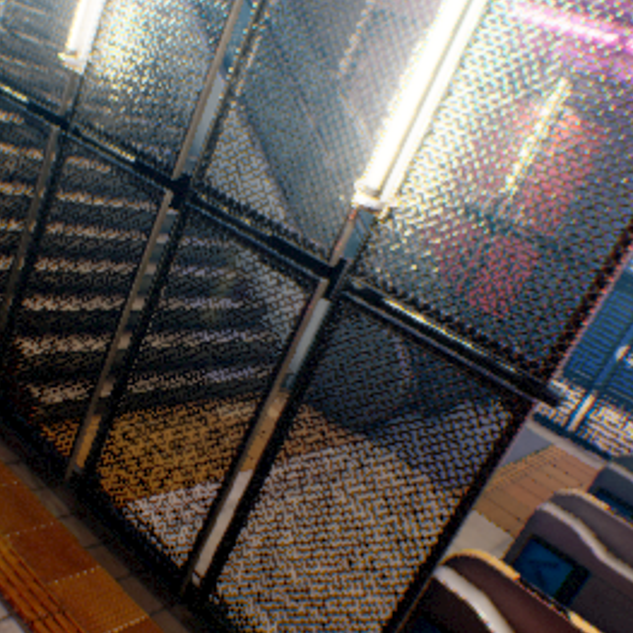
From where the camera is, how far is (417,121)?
4.11 meters

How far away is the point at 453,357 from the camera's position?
13.3 ft

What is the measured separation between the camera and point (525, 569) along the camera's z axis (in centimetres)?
624

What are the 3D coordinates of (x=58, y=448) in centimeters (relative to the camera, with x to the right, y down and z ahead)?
(-218, 111, 610)

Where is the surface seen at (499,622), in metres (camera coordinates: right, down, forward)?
(0.94, 1.69, 4.42)

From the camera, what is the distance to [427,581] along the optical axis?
4.19 m

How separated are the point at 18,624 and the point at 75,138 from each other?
342cm

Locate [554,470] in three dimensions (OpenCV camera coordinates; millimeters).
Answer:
(3036, 2113, 11118)

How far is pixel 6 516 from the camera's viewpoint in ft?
16.6

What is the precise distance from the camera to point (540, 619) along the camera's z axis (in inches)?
172

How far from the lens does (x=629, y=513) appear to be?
25.6 feet

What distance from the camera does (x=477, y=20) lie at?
400 centimetres

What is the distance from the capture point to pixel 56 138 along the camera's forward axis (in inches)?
222
